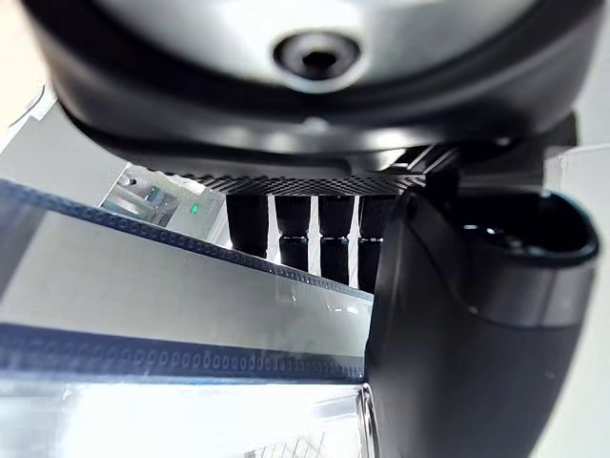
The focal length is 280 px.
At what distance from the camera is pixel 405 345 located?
0.06 m

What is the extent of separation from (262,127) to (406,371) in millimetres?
56

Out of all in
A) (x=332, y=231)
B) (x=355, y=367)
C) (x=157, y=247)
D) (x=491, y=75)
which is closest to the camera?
(x=491, y=75)

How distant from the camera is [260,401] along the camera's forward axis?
0.09 metres

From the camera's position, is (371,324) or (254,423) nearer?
(371,324)

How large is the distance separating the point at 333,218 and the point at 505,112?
9.5 cm

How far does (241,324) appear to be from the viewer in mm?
69

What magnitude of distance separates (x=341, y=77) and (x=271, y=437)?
11.9 cm

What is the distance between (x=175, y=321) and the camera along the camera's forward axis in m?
0.06

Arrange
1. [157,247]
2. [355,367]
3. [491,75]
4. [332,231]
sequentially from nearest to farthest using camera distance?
[491,75], [157,247], [355,367], [332,231]

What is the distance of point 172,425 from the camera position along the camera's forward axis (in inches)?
3.32

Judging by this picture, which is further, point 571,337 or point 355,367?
point 355,367

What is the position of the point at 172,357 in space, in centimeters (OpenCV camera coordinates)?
(-2.9, 2.3, 5.7)

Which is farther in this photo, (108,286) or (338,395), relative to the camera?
(338,395)

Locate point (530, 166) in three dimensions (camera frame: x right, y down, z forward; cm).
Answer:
(3.7, -1.3, 4.9)

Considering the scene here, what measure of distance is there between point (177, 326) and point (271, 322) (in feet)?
0.07

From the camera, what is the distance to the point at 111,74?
0.04 metres

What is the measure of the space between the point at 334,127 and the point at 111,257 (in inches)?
2.00

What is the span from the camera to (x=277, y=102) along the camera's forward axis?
0.05 meters

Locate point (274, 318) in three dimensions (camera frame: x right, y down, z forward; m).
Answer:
(-0.012, 0.020, 0.076)

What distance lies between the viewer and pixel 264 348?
2.77 inches

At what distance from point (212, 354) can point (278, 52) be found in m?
0.06

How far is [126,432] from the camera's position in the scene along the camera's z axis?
0.267 feet
